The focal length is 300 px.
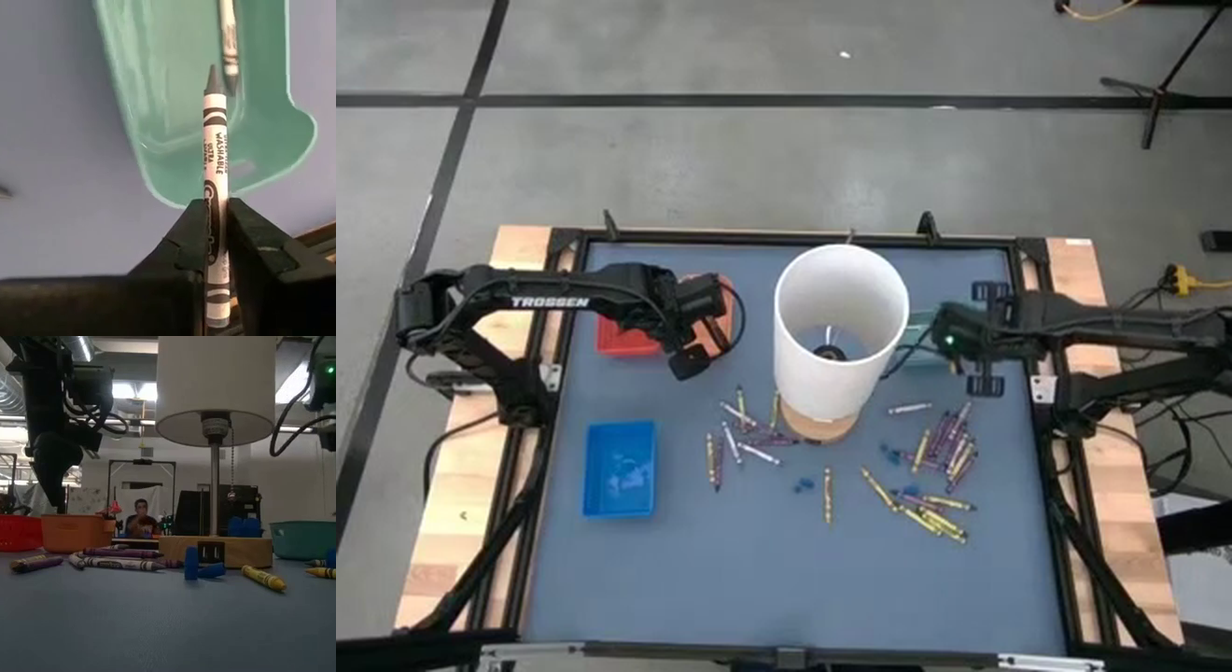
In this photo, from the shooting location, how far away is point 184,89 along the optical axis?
19.1 centimetres

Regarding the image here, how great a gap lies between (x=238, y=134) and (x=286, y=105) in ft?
0.129

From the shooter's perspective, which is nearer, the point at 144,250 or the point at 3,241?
the point at 3,241

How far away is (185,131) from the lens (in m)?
0.200

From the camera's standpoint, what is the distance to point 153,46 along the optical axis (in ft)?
0.574

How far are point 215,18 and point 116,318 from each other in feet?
0.605

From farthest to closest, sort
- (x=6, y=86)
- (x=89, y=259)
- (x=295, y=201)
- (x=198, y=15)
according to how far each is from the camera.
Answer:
1. (x=295, y=201)
2. (x=89, y=259)
3. (x=198, y=15)
4. (x=6, y=86)

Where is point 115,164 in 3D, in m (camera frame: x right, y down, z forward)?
(-0.032, -0.002, 0.192)

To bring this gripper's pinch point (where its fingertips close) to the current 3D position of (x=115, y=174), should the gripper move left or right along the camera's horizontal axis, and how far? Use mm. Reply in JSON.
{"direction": "left", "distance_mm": 49}

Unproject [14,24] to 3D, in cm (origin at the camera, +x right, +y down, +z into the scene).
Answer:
(-7.3, -6.8, 15.0)

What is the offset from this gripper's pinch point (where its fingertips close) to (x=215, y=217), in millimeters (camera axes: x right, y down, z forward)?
(-1, -1, -4)

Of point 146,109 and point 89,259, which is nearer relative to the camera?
point 146,109

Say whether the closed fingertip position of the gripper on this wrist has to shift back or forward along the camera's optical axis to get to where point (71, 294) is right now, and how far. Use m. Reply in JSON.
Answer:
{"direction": "back", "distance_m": 0.072}

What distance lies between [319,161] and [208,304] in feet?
0.668

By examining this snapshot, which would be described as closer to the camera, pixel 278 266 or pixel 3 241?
pixel 278 266

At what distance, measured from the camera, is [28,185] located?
176mm

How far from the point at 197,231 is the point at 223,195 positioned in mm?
28

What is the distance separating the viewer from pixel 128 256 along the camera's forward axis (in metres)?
0.217

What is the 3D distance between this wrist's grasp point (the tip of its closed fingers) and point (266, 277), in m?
0.044

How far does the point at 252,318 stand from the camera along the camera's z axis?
75 millimetres

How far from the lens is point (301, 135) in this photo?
0.172 meters

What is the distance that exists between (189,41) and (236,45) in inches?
1.21

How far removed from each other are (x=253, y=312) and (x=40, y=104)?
144 millimetres

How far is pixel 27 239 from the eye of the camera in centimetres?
18.6

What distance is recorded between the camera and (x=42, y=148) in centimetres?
17.3

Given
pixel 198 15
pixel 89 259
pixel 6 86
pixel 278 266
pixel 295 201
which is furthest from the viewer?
pixel 295 201

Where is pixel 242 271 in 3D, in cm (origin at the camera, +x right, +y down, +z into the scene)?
(2.0, 2.7, 8.0)
